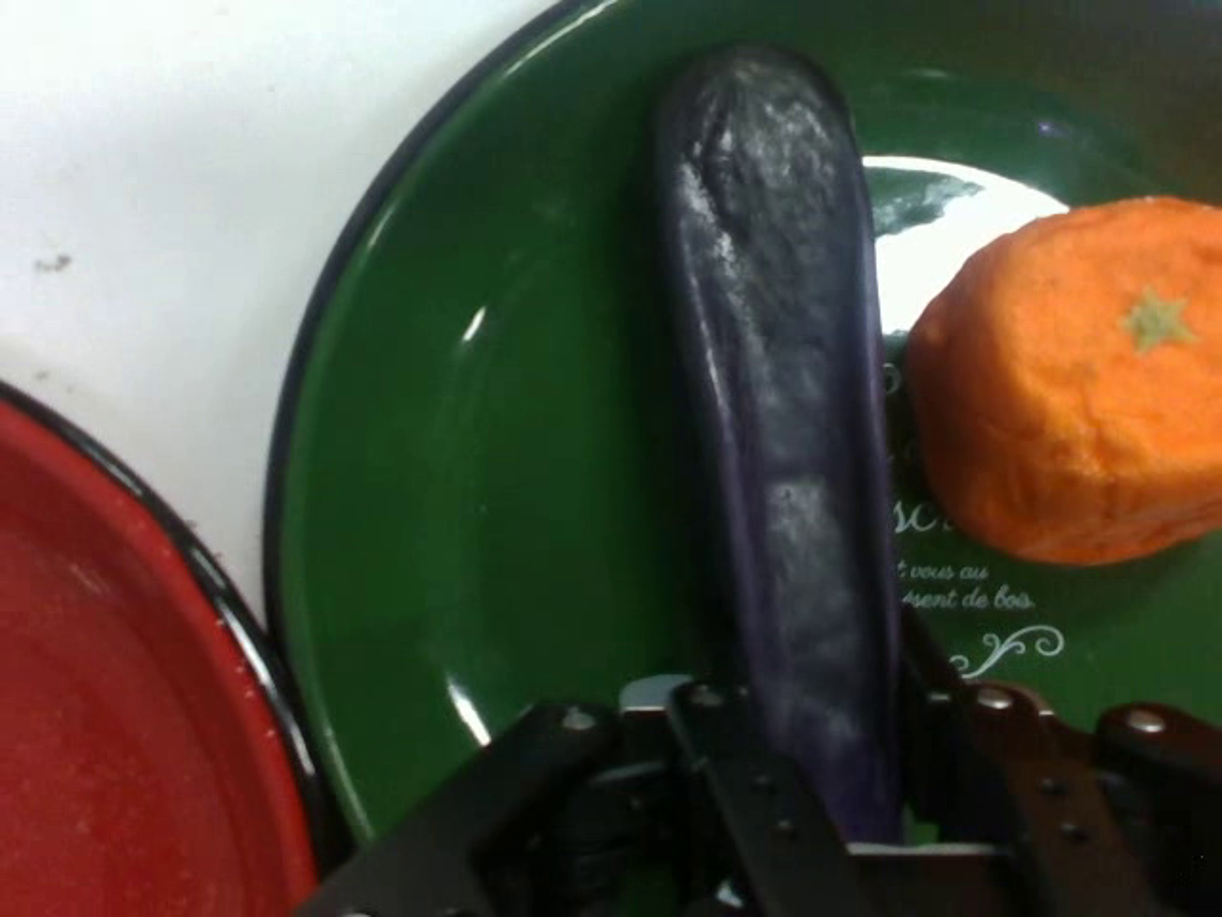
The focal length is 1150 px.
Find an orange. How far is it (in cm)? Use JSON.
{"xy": [1079, 373], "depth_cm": 17.5}
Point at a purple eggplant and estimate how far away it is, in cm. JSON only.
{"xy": [783, 402], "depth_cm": 16.6}
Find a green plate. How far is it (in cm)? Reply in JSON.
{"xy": [478, 438], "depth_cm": 22.7}
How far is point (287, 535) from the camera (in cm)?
21.0
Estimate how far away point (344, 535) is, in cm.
21.6
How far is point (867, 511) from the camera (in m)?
0.166
